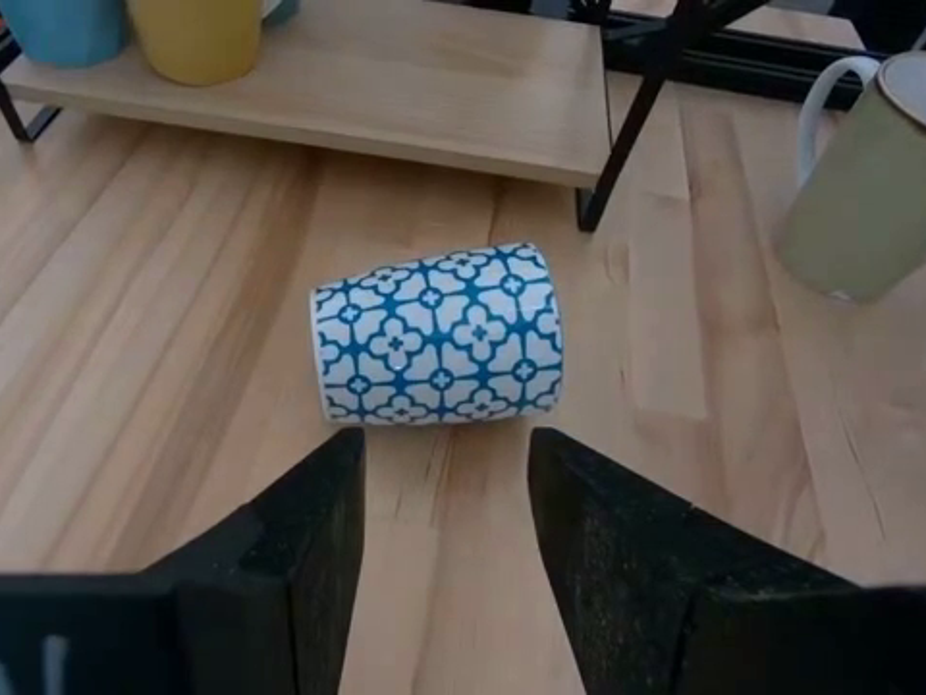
Q1. In the wrist image, what vertical offset does the cream mug near x=898, y=163 have from the end effector's pointing axis?
[1] 38 millimeters up
[2] 38 millimeters down
A1. [1] 38 millimeters up

Q2. Tell me how far into the scene the cream mug near x=898, y=163 sits, measured from the camera.
[1] 330 millimeters
[2] 519 millimeters
A2. [1] 330 millimeters

Q3. Is the cream mug near x=898, y=163 positioned to the left or right of the gripper in this frame?
[1] left
[2] right
A3. [2] right

Q4. Tool tip moves 80 millimeters along its heading. Still short of the blue-and-white patterned mug near x=438, y=361 afterwards?
[1] No
[2] Yes
A4. [2] Yes

Q5. Is the blue-and-white patterned mug near x=438, y=361 on the gripper's line, within 18 millimeters?
[1] Yes
[2] No
A5. [2] No

